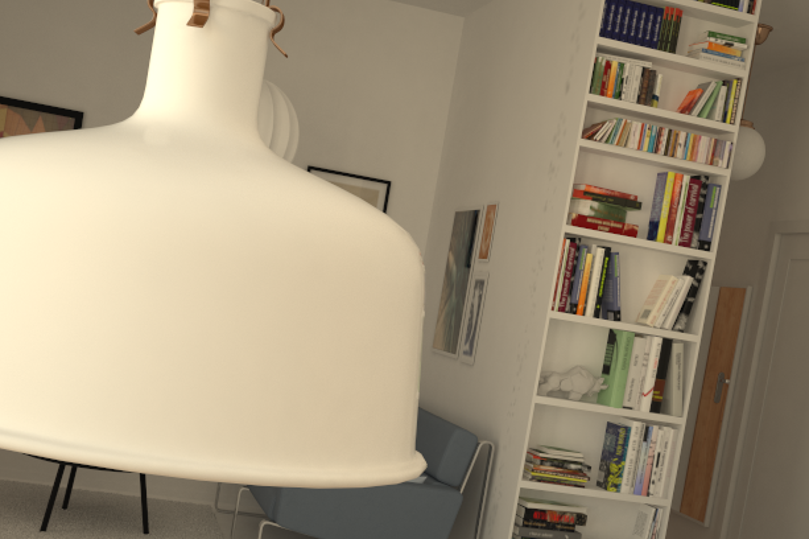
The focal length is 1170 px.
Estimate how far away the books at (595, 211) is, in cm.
495.0
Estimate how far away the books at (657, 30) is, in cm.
493.7
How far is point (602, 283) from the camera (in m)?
4.939
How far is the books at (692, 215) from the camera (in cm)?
503.5
